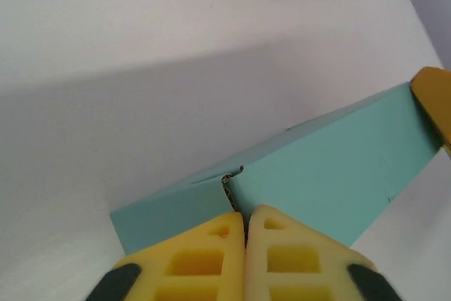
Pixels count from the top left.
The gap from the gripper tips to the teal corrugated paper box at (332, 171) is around 42mm.
